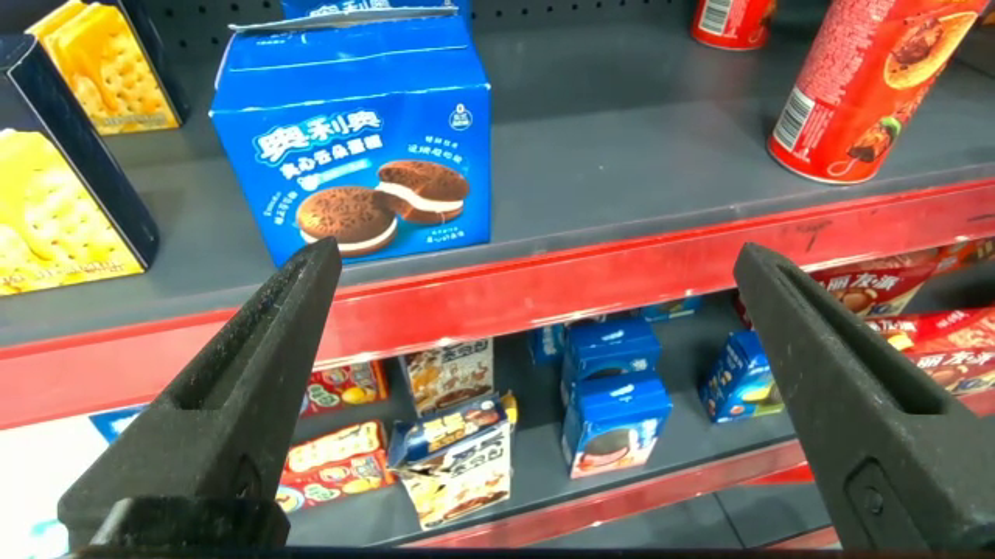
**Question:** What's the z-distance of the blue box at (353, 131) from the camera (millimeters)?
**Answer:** The depth is 211 mm.

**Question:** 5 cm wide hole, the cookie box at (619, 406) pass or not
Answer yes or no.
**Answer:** No.

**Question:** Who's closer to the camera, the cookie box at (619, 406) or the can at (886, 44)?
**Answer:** Going with the can.

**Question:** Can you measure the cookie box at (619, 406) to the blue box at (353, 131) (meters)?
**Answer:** approx 0.409 m

